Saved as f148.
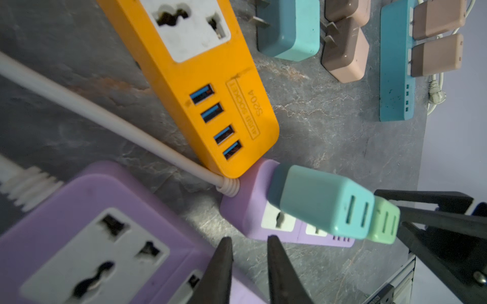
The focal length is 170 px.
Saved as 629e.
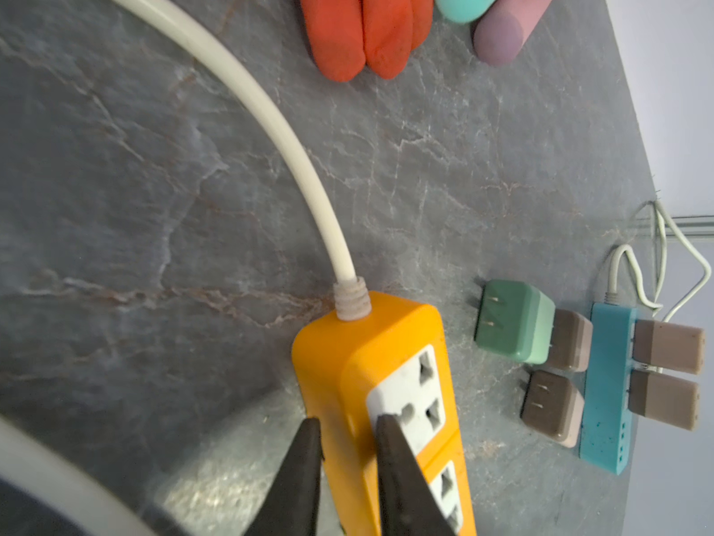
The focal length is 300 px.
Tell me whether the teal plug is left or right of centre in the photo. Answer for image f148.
right
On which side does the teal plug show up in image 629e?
right
